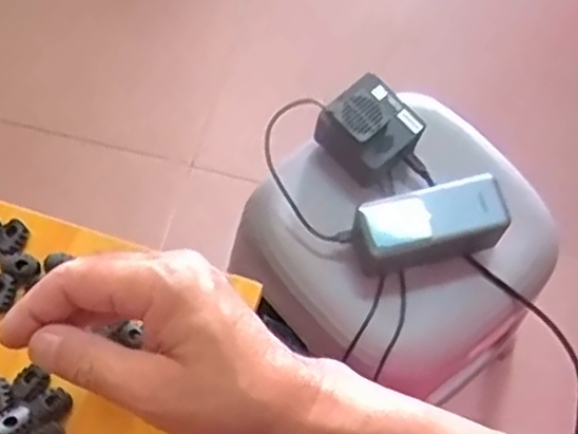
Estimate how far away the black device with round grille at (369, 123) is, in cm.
67.0
